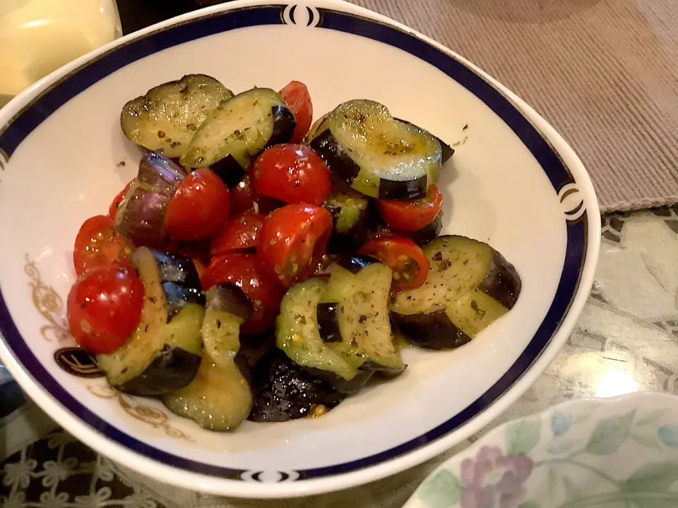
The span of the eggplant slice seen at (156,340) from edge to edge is 45 millimetres.
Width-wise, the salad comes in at 151 millimetres.
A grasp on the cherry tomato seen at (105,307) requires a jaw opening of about 24 millimetres.
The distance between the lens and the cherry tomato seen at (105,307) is 270 millimetres.
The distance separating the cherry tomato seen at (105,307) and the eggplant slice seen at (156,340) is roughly 20 millimetres.
